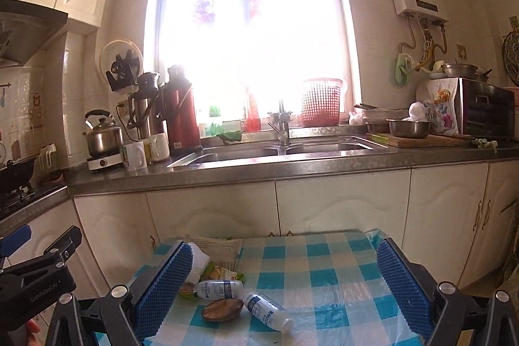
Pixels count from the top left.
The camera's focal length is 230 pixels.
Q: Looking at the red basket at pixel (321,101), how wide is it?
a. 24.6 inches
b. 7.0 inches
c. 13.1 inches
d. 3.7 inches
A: b
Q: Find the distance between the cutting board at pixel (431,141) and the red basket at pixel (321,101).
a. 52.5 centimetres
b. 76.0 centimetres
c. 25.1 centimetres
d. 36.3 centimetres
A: a
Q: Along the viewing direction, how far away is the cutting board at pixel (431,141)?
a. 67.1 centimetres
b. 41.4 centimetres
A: a
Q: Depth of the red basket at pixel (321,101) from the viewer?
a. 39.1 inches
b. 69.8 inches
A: a
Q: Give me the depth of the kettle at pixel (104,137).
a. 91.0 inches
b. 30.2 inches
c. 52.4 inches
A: b
